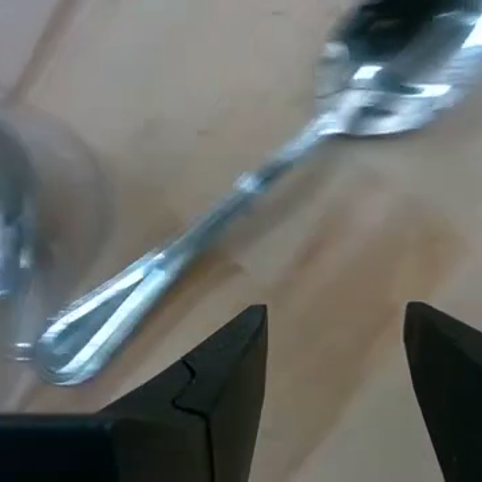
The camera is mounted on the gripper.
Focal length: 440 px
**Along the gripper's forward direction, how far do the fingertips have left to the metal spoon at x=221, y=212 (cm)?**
3.3 cm.

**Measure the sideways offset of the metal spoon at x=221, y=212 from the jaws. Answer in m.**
Left by 0.034 m.

